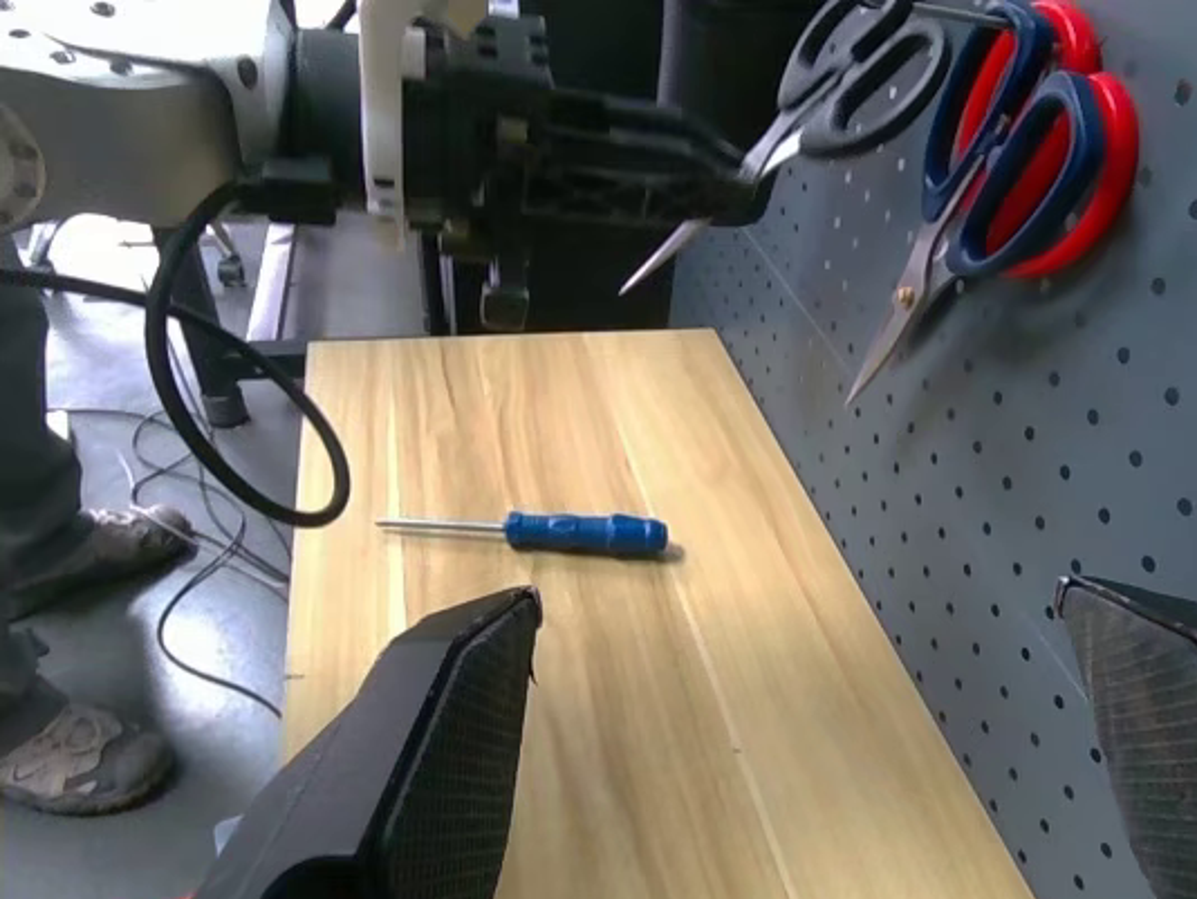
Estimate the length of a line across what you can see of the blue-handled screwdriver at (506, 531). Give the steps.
Real size: about 14.6 cm
Opposite edges: (395, 529), (666, 535)
Size in the image = sqrt((666 - 395)^2 + (535 - 529)^2) = 271 px
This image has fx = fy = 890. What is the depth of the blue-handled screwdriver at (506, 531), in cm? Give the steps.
Depth = focal length * real size / size in the image = 890 * 14.6 / 271 = 47.9 cm
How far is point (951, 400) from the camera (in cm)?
37.0
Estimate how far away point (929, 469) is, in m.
0.396
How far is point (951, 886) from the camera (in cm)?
36.4
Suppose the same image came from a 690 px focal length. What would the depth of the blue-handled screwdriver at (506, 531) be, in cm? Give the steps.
Depth = focal length * real size / size in the image = 690 * 14.6 / 271 = 37.2 cm
